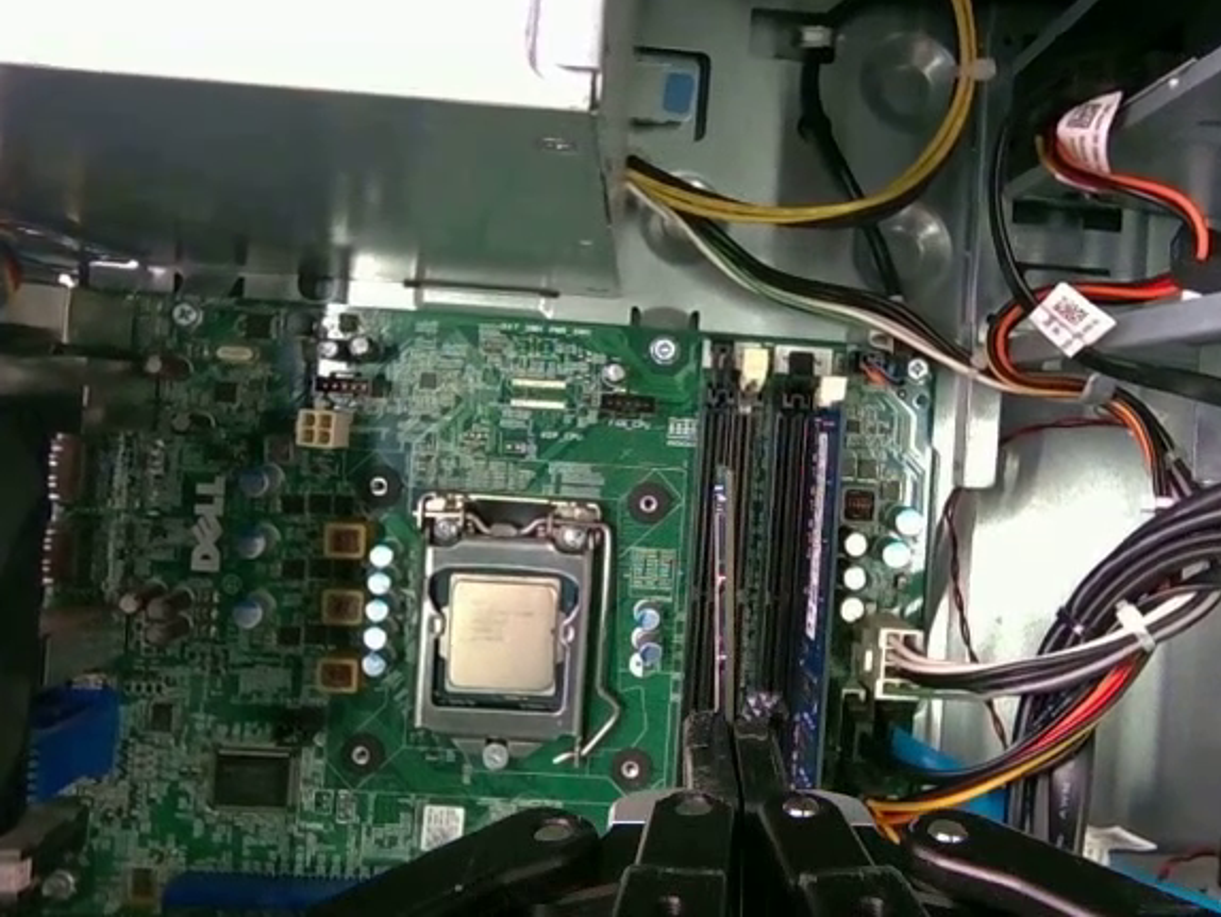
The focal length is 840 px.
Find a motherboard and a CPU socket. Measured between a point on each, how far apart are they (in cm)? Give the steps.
Motherboard: pixel (432, 564), depth ~ 23.0 cm
CPU socket: pixel (513, 564), depth ~ 23.1 cm
Difference in the image plane ~ 2.2 cm
Depth difference = 23.1 - 23.0 = 0.1 cm
Distance = sqrt(difference in the image plane**2 + depth difference**2) = sqrt(2.2**2 + 0.1**2) = 2.2 cm
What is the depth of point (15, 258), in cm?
18.9
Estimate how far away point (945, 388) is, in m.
0.251
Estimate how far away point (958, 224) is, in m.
0.253
